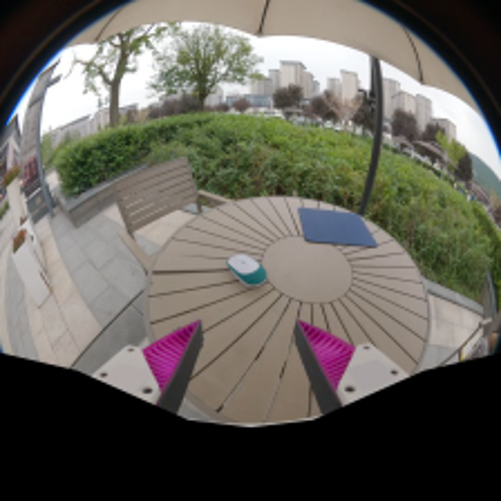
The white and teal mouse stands 1.2 inches high.
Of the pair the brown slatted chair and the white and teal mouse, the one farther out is the brown slatted chair.
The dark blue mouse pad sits 23.5 inches from the camera.
